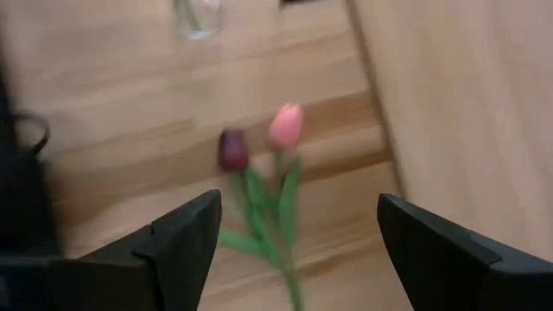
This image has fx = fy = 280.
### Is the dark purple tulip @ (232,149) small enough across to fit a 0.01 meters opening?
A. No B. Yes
A. No

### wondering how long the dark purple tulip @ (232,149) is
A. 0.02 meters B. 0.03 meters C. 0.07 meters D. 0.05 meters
D. 0.05 meters

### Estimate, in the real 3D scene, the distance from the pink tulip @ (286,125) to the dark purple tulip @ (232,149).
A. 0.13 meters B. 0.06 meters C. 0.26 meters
B. 0.06 meters

